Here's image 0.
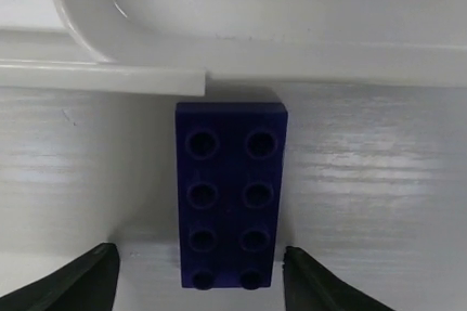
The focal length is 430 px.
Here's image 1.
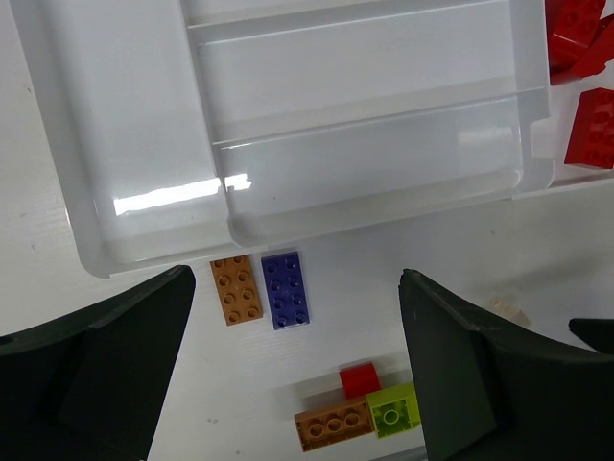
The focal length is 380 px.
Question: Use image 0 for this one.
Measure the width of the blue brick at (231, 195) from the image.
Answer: I'd estimate 31 mm.

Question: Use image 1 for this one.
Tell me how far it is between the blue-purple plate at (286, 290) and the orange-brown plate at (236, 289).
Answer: About 42 mm.

